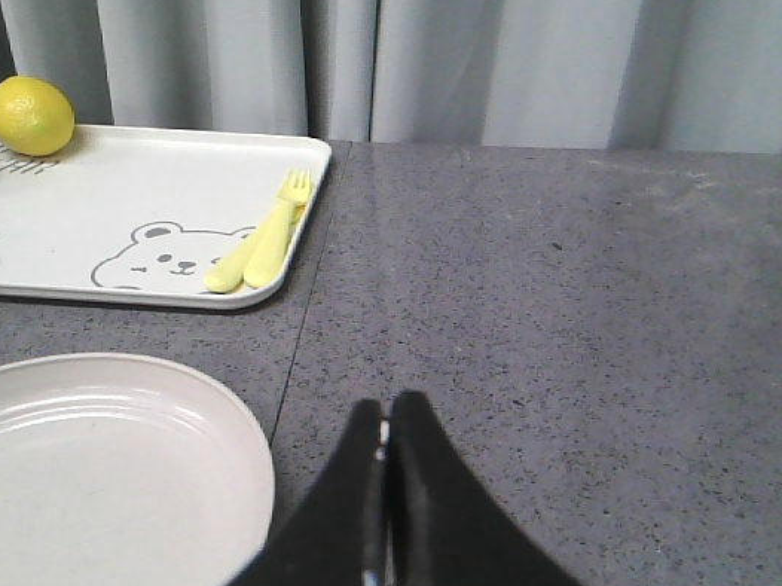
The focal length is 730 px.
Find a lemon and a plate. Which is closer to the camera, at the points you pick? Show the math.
Lemon: at (30, 116), depth ≈ 60.4 cm
Plate: at (97, 485), depth ≈ 33.4 cm
Compare the depths: 33.4 < 60.4
Closer to the camera: plate
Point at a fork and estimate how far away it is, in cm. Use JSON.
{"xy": [265, 262], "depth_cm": 48.0}
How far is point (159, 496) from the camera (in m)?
0.329
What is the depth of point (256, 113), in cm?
70.3
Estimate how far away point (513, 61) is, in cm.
68.1
